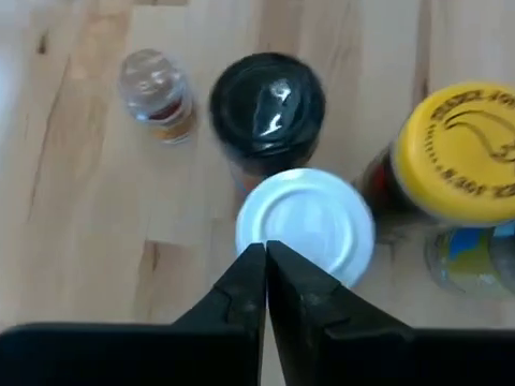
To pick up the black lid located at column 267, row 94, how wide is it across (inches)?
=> For the black lid located at column 267, row 94, the width is 1.7 inches.
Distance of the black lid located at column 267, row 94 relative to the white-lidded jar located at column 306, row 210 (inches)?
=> A string stretched from the white-lidded jar located at column 306, row 210 to the black lid located at column 267, row 94 would measure 1.8 inches.
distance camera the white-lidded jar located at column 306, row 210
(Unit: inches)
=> The distance from the camera to the white-lidded jar located at column 306, row 210 is 4.6 inches.
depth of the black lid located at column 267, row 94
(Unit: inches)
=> The photo places the black lid located at column 267, row 94 at a depth of 5.1 inches.
